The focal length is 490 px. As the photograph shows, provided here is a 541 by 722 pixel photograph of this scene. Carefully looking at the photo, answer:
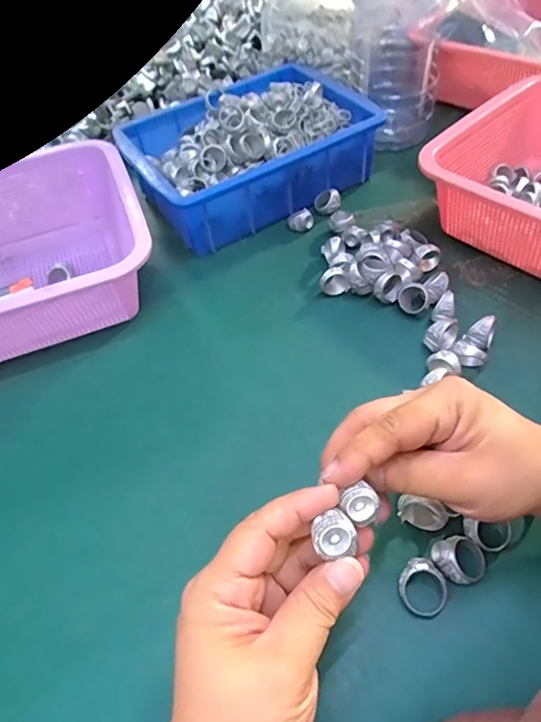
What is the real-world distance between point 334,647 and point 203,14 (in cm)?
76.9

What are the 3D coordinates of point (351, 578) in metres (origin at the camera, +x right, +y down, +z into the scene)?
(0.035, 0.094, 0.209)

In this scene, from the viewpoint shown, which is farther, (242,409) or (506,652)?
(242,409)

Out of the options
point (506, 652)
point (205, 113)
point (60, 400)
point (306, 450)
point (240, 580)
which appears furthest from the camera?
point (205, 113)

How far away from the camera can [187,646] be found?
0.646ft

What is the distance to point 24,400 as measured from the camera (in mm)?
399

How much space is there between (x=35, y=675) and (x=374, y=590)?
20.4 centimetres

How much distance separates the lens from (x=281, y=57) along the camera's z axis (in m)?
0.582

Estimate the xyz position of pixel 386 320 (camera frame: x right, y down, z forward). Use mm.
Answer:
(98, -34, 412)

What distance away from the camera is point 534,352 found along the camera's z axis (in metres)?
0.380

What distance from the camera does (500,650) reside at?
0.863ft

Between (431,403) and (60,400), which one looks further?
(60,400)

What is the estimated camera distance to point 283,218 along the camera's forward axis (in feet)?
1.654

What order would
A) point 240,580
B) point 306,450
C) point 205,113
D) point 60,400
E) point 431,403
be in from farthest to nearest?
point 205,113 > point 60,400 > point 306,450 > point 431,403 > point 240,580

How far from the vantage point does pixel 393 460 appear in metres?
0.239

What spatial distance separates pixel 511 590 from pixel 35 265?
19.40 inches

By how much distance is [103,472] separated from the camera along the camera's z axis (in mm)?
354

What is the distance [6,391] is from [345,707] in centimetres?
34.1

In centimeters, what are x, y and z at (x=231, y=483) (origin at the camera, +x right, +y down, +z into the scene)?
(-2.7, 8.6, 33.9)

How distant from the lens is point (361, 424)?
250mm

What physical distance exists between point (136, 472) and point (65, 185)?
0.344 m

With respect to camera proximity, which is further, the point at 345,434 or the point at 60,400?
the point at 60,400

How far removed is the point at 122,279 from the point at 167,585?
23.2 centimetres
